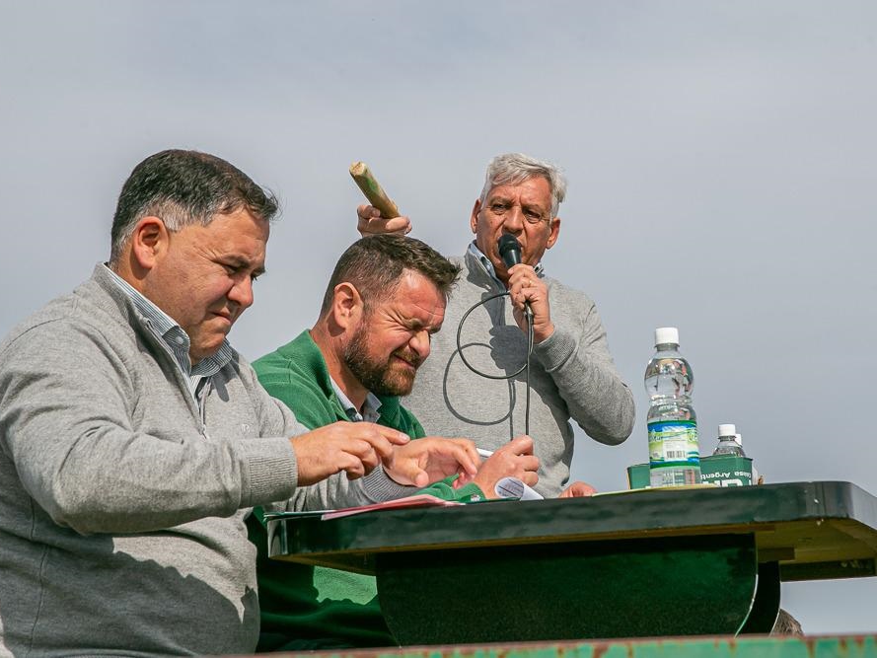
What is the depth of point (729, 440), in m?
7.105
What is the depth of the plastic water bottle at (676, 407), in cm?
583.6
